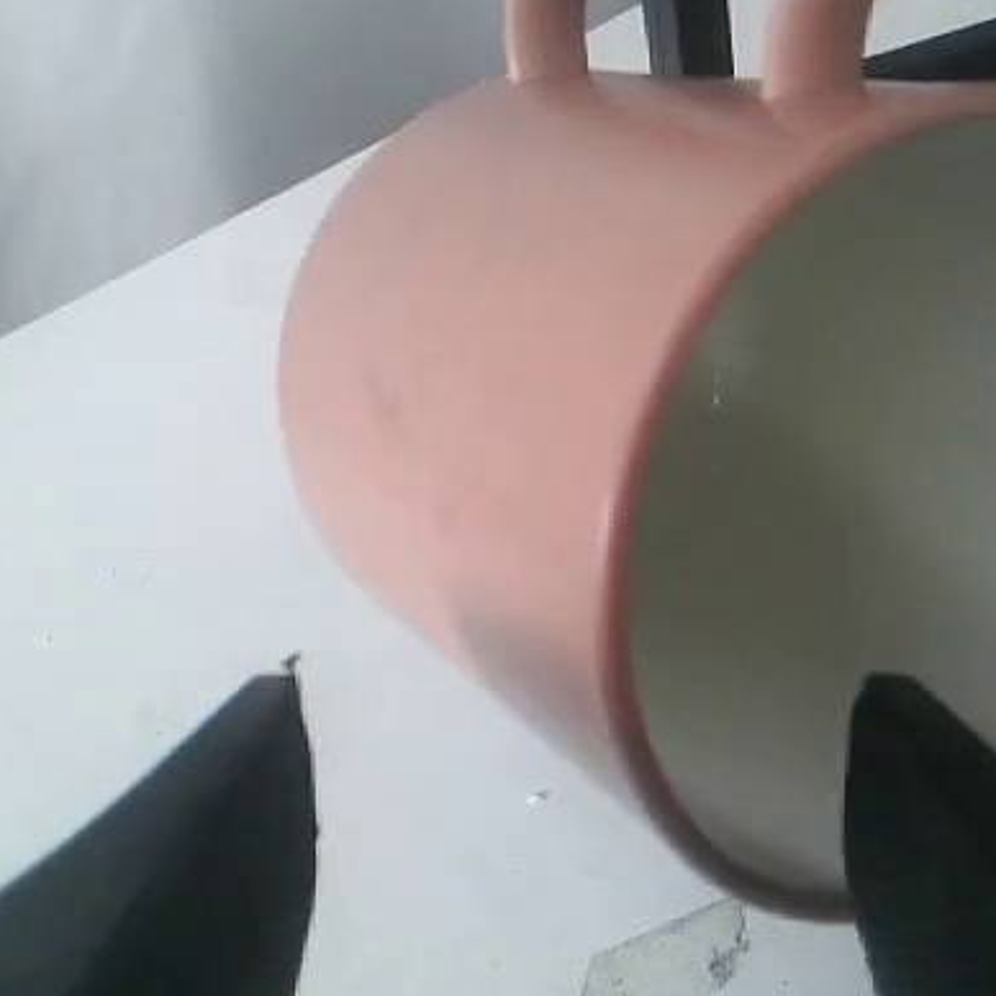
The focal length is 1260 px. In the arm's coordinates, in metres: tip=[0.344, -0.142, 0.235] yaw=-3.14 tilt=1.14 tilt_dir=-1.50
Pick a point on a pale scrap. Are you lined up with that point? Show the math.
Pale scrap: at (661, 971)
Where the gripper would land if lowered straight down: (580, 765)
Error right in the picture ≈ -0.011 m, after correcting for the viewing angle (in raw pixels, the point is right of the landing spot)
Error up in the picture ≈ 0.068 m, after correcting for the viewing angle (in raw pixels, the point is below the landing spot)
Picture right, in the arm's axes = (cos(yaw), sin(yaw)) = (cos(-3.14), sin(-3.14)) = (-1.000, -0.002)
Picture up, in the arm's axes = (-sin(yaw), cos(yaw)) = (0.002, -1.000)
Move = error right · picture right + error up · picture up = -0.011 · (-1.000, -0.002) + 0.068 · (0.002, -1.000) = (0.011, -0.068) m
Goal = tip + move = (0.344, -0.142) + (0.011, -0.068) = (0.355, -0.210) m
Length of the move = √(0.011² + (-0.068)²) = 0.069 m
Lined up (within 0.02 m)? 0.069 ≥ 0.02, so no
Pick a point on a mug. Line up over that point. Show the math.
Mug: at (494, 412)
Where the gripper would land if lowered straight down: (580, 765)
Error right in the picture ≈ -0.004 m
Error up in the picture ≈ 0.021 m
Picture right, in the arm's axes = (cos(yaw), sin(yaw)) = (cos(-3.14), sin(-3.14)) = (-1.000, -0.002)
Picture up, in the arm's axes = (-sin(yaw), cos(yaw)) = (0.002, -1.000)
Move = error right · picture right + error up · picture up = -0.004 · (-1.000, -0.002) + 0.021 · (0.002, -1.000) = (0.004, -0.021) m
Goal = tip + move = (0.344, -0.142) + (0.004, -0.021) = (0.348, -0.163) m
Length of the move = √(0.004² + (-0.021)²) = 0.021 m
Lined up already (within 0.02 m)? 0.021 ≥ 0.02, so no
